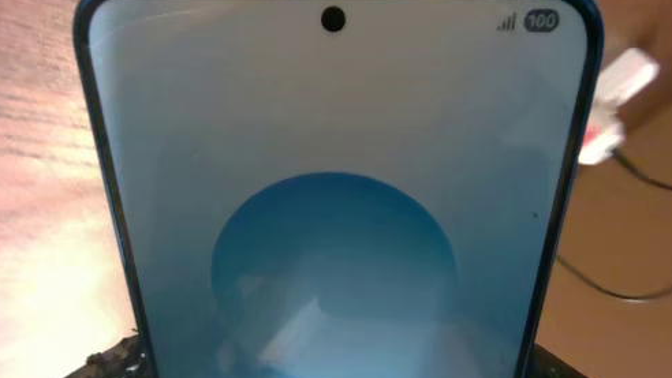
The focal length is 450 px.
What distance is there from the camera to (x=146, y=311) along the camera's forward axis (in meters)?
0.084

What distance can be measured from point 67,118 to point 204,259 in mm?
121

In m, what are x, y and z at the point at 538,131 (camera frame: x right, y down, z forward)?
(0.031, -0.009, 0.068)

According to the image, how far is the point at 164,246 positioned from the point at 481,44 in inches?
2.45

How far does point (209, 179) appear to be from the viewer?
0.074m

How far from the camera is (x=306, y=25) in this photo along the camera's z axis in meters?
0.066

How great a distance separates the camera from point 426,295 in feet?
0.264

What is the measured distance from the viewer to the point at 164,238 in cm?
7.9

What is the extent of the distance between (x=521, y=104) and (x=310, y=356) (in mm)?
60

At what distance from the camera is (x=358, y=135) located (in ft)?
0.231

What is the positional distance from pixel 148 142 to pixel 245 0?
27mm

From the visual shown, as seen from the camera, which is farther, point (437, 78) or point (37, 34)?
point (37, 34)

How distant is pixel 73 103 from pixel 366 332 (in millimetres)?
141

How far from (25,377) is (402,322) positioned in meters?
0.341

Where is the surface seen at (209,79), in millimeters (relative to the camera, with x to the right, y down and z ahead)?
(-19, -17, 69)

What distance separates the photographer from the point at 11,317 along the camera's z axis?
24.5 cm

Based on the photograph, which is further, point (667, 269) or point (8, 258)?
point (667, 269)

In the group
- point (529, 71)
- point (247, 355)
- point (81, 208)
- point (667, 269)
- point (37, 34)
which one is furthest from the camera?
point (667, 269)

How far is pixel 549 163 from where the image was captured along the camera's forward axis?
70mm

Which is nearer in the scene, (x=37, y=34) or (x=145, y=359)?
(x=145, y=359)

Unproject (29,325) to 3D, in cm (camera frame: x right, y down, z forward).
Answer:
(-18.1, 8.1, 26.0)

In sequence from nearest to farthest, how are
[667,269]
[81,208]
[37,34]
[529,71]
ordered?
[529,71] < [37,34] < [81,208] < [667,269]

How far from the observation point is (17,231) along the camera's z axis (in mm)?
197
